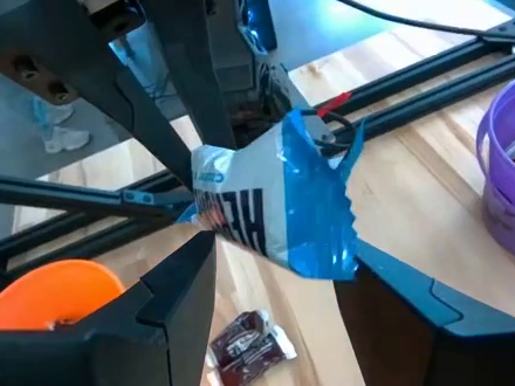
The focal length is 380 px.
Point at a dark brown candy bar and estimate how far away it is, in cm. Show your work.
Pixel: (247, 329)
Edge pixels: (228, 326), (245, 348)
Size in pixels = sqrt((245 - 228)**2 + (348 - 326)**2) = 28 px
Actual size ~ 2.4 cm
Depth = focal length * actual size / size in pixels = 380 * 2.4 / 28 = 32.6 cm
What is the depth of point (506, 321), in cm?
6.0
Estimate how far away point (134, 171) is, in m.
0.54
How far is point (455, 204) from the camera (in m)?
0.38
